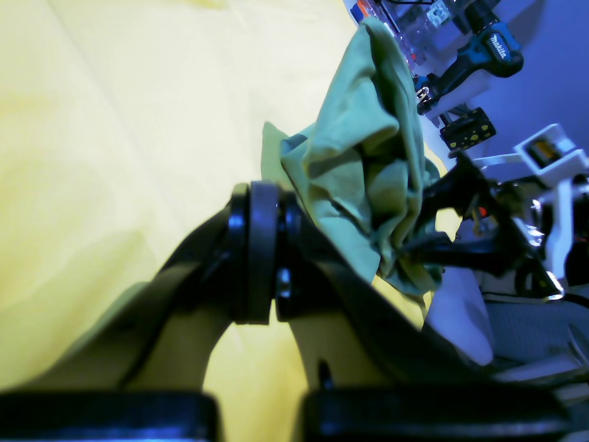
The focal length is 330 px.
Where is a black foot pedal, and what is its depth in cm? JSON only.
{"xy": [470, 129], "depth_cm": 85.7}
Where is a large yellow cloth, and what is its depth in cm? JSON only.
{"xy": [64, 115], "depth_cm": 17.6}
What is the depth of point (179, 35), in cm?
27.2
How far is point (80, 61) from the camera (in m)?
0.196
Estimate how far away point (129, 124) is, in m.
0.202
